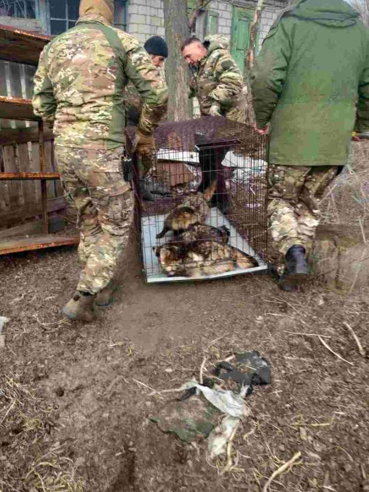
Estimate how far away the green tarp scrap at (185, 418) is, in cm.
207.4
